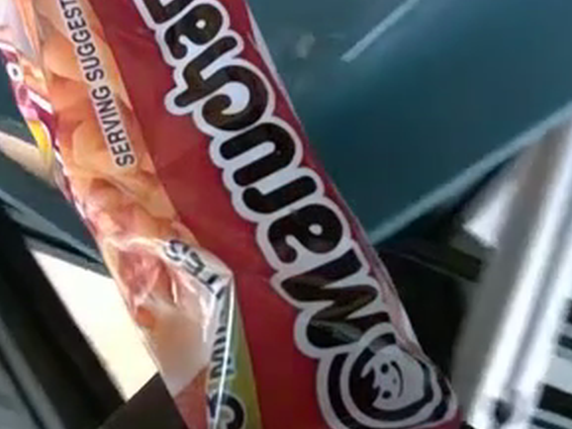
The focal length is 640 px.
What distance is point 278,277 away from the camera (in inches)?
2.92

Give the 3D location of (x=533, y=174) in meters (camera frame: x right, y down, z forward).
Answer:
(0.086, -0.013, 0.239)

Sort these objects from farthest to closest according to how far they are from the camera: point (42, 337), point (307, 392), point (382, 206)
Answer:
point (382, 206) > point (42, 337) > point (307, 392)

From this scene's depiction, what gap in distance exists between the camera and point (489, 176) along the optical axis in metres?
0.277

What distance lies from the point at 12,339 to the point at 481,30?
0.556 feet

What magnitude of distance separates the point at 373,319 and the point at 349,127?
0.547ft

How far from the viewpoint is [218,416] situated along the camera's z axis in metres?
0.070

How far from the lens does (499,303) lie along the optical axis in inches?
9.09

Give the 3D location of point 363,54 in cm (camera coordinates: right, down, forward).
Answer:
(2.6, -5.6, 23.7)

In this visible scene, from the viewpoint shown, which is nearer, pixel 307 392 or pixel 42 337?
pixel 307 392

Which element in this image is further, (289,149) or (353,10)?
(353,10)

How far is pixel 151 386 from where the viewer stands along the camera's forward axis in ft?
0.276

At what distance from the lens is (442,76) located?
0.707 feet

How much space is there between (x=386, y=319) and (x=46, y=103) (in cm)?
5.2

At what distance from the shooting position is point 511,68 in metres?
0.199

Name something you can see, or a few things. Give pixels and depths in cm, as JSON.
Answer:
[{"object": "red packet", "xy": [218, 256], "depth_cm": 7.5}]

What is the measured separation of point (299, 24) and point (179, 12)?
0.153m

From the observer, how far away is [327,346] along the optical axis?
2.85 inches
